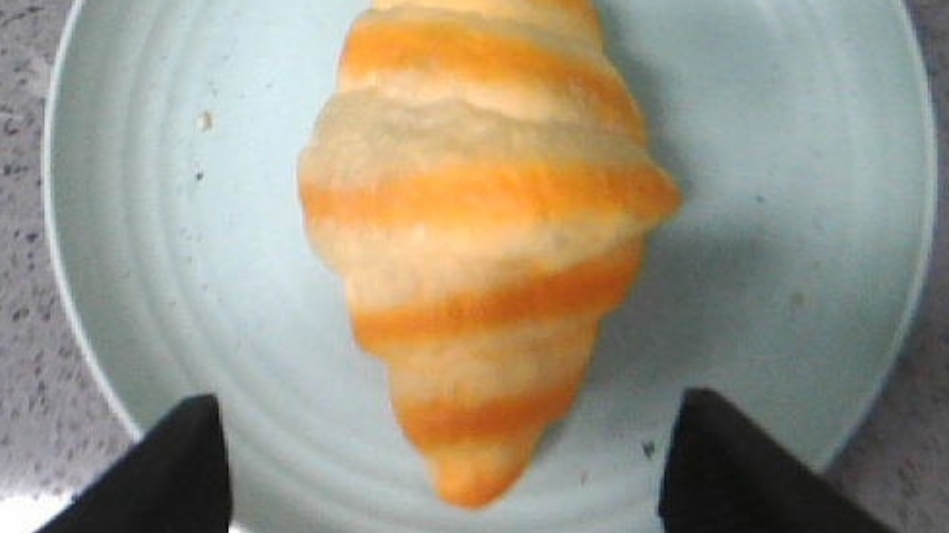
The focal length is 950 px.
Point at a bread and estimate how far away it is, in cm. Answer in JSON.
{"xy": [483, 188], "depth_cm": 19.1}
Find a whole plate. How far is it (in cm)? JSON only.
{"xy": [758, 31], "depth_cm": 24.2}
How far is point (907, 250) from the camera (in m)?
0.218
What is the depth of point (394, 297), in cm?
20.0
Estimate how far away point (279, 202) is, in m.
0.240
